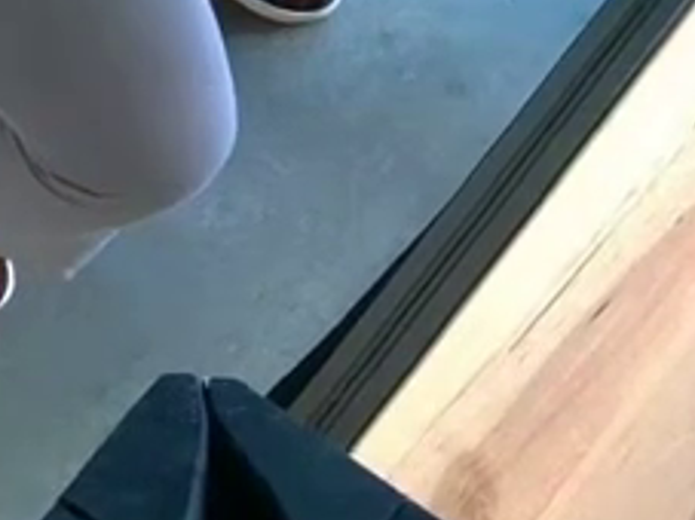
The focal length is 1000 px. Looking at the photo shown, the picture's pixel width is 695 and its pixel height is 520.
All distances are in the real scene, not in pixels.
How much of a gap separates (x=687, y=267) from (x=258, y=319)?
0.85 metres

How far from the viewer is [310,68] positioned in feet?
4.04

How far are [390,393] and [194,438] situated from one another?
0.21 metres

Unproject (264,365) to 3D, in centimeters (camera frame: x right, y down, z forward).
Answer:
(-9.6, 11.9, 113.2)

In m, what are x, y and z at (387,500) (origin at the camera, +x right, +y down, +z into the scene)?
(0.003, 0.018, 0.077)

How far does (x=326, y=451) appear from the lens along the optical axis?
0.09 meters

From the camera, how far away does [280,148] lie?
1.20 meters

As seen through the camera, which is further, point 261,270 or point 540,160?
point 261,270

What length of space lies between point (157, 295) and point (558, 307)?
870mm

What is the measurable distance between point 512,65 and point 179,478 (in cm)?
122.5

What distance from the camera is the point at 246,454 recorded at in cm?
8.4

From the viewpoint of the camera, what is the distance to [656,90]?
0.33m

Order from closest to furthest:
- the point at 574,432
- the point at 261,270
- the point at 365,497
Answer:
the point at 365,497, the point at 574,432, the point at 261,270

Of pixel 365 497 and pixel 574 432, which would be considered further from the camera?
pixel 574 432

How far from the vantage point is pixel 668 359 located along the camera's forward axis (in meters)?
0.31

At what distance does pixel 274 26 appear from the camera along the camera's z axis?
4.069 feet

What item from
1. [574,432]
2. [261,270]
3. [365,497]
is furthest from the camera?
[261,270]

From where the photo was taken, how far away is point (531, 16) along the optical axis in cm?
127.8

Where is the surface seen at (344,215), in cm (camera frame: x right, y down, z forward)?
(-0.9, -5.2, 118.8)

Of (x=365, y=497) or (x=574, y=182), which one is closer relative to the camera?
(x=365, y=497)

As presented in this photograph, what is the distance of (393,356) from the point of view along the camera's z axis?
0.30 meters

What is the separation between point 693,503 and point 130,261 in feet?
2.99

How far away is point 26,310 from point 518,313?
0.91 metres
